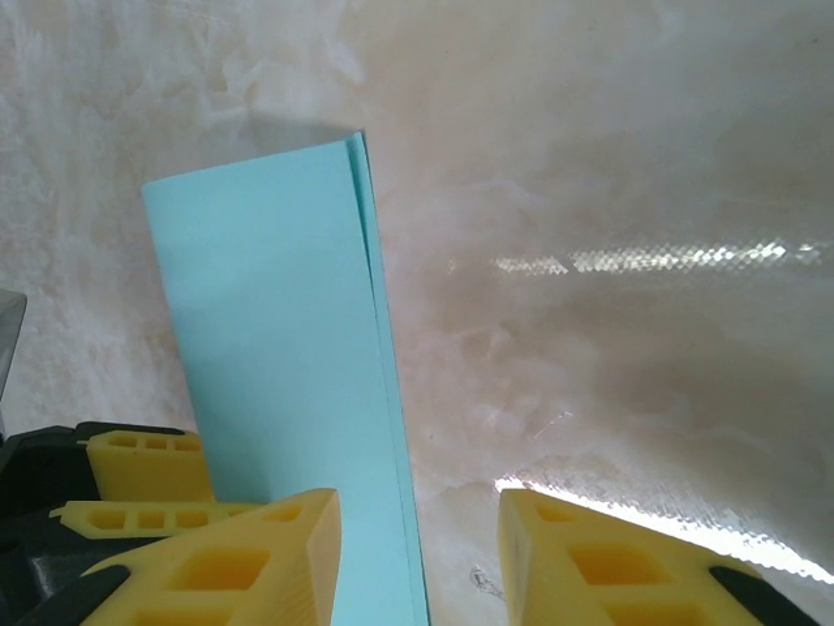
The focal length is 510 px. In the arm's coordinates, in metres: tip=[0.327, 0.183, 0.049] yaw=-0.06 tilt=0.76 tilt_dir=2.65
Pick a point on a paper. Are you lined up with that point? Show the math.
Paper: pixel (267, 241)
Spot straight below the gripper: (530, 444)
Gap right in the image ≈ -0.085 m
Gap up in the image ≈ 0.048 m
Image right, in the arm's axes = (cos(yaw), sin(yaw)) = (cos(-0.06), sin(-0.06)) = (0.998, -0.060)
Image up, in the arm's axes = (-sin(yaw), cos(yaw)) = (0.060, 0.998)
Move = gap right * image right + gap up * image up = -0.085 * (0.998, -0.060) + 0.048 * (0.060, 0.998) = (-0.082, 0.053) m
Target = tip + move = (0.327, 0.183) + (-0.082, 0.053) = (0.245, 0.236) m
Length of the move = sqrt((-0.082)^2 + 0.053^2) = 0.098 m
Lined up (within 0.02 m)? 0.098 >= 0.02, so no
